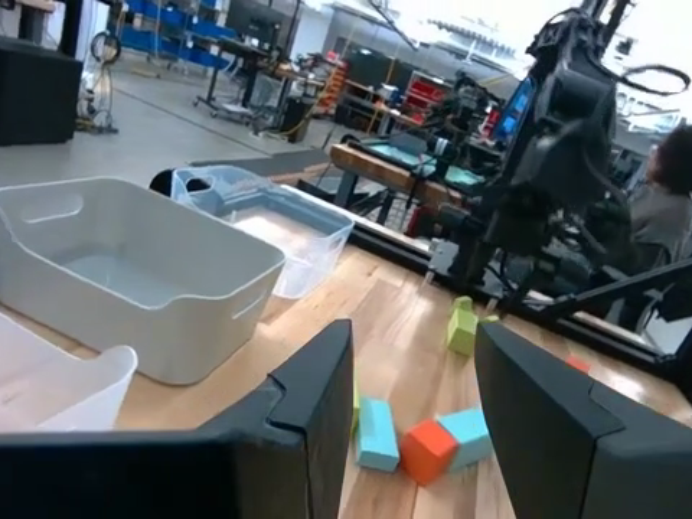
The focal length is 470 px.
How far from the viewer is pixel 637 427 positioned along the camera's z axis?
5.7 cm

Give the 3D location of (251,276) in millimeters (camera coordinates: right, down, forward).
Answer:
(-89, 16, 452)

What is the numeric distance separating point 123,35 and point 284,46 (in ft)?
5.782

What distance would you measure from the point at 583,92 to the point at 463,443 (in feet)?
1.263

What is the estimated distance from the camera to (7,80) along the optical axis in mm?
2960

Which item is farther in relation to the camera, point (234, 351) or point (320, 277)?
point (320, 277)

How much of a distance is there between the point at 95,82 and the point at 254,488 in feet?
16.241

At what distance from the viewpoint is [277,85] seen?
4908mm

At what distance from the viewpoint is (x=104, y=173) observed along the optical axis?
3.218m

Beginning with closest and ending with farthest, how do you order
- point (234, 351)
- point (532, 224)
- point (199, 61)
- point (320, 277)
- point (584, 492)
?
point (584, 492), point (234, 351), point (532, 224), point (320, 277), point (199, 61)

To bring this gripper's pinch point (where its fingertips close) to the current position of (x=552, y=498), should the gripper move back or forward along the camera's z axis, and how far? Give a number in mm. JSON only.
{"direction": "back", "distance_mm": 42}

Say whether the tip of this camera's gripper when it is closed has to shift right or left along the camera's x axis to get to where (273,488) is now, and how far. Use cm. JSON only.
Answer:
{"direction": "left", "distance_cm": 2.7}

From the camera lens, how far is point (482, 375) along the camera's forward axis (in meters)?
0.096

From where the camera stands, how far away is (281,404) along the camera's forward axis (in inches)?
2.67

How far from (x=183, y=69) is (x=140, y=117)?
1.023 m

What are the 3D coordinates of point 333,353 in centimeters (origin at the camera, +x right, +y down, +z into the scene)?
(-0.2, 1.8, 8.7)

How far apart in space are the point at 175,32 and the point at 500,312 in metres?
5.303

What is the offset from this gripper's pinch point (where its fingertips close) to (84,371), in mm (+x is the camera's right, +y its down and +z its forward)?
(-158, 40, 151)

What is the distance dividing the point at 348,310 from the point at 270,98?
15.803ft

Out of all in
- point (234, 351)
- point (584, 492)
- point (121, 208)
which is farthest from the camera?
point (121, 208)

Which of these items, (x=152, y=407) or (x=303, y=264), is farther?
(x=303, y=264)

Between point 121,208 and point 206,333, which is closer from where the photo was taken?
point 206,333

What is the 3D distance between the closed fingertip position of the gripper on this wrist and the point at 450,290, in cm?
64.9

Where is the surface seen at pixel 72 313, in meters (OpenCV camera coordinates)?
(-0.194, 0.039, 0.348)

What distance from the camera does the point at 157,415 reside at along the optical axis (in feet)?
1.046

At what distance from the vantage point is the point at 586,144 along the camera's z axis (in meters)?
0.456

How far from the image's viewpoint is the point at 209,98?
5.308 m
